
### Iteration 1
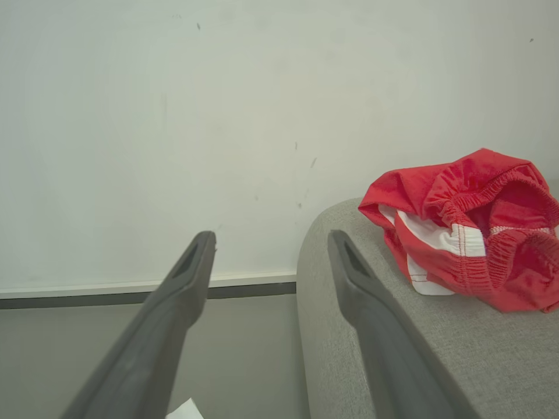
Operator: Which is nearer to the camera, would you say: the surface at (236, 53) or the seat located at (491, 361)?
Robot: seat located at (491, 361)
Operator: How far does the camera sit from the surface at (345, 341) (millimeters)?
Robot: 253
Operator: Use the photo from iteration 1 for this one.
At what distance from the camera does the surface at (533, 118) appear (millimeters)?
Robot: 525
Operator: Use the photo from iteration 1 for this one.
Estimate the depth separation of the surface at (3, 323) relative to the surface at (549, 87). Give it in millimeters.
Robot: 173

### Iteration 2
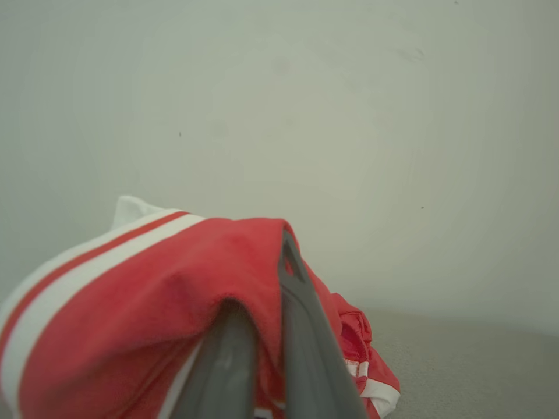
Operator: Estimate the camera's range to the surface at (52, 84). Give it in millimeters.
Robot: 579
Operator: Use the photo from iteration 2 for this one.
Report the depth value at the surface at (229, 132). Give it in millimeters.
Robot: 602
